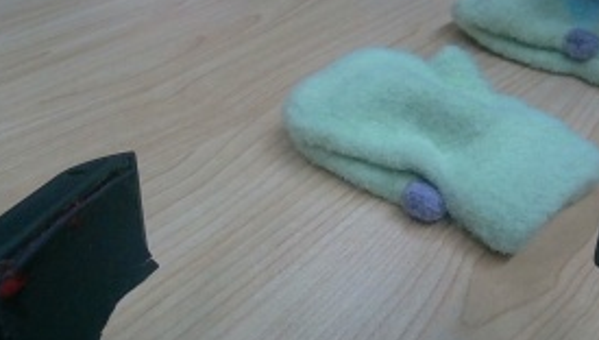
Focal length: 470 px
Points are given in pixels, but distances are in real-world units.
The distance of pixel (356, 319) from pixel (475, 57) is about 17.1 cm.
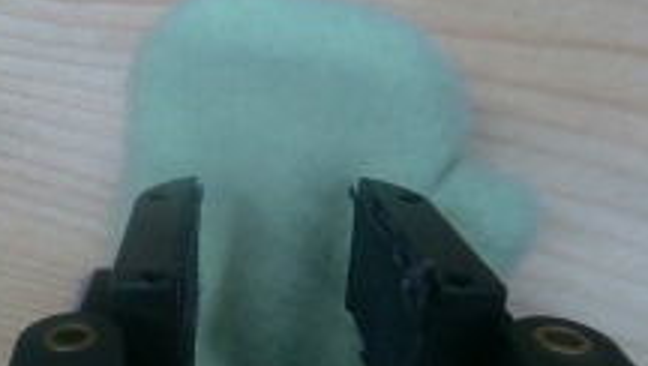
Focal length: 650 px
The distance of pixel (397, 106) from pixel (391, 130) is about 0.4 cm.
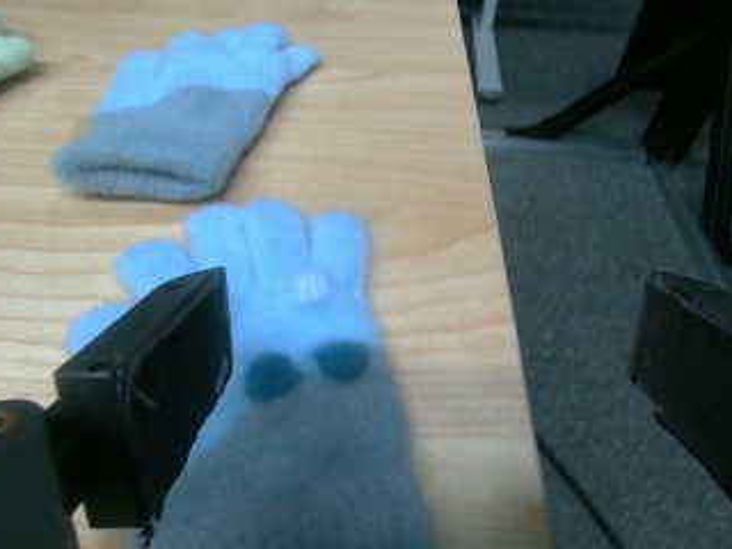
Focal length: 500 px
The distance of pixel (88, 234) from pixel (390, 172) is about 10.8 cm.
